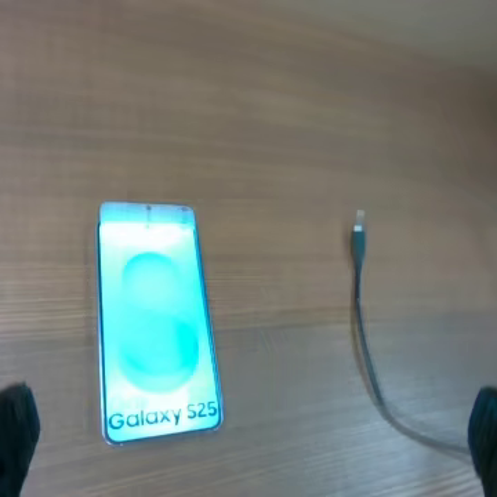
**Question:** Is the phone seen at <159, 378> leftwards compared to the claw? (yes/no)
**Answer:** yes

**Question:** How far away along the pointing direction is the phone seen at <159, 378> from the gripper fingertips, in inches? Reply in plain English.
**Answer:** The gripper's remaining advance to be level with the phone seen at <159, 378> is 5.4 inches.

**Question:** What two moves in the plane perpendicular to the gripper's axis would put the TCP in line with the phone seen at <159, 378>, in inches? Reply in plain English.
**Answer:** Aligning the claw with the phone seen at <159, 378> in the gripper frame takes 2.4 inches left and 4.6 inches down.

